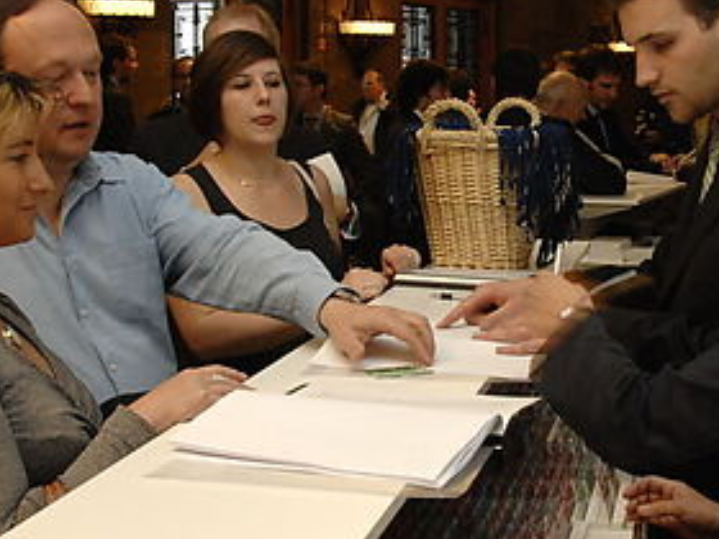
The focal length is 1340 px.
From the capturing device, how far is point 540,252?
296cm

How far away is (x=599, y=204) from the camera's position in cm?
465

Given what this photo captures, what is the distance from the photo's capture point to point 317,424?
1.55 meters

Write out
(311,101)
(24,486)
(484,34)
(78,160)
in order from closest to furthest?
(24,486)
(78,160)
(311,101)
(484,34)

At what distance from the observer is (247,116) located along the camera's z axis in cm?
315

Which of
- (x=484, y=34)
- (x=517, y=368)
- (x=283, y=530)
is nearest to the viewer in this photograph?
(x=283, y=530)

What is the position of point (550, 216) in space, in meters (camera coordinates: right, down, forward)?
(0.41, -0.11, 2.86)

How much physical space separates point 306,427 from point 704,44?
1072 mm

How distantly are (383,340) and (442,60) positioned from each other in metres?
11.5

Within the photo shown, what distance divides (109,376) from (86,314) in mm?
123

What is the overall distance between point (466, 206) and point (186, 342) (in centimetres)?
63

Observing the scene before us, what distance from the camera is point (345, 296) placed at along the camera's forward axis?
2.22 m

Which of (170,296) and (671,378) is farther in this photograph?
(170,296)

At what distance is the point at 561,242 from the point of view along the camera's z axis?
118 inches

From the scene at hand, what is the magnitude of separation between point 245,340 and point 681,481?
971mm

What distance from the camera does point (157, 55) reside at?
9.92 metres

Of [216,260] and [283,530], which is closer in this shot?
[283,530]

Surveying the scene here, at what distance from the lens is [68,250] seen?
2.38 metres

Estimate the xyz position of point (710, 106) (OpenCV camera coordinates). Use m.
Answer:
(0.59, -0.28, 2.21)

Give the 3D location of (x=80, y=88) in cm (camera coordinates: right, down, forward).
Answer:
(-49, -32, 244)

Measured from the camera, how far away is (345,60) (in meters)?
11.7

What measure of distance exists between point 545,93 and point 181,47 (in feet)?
16.2
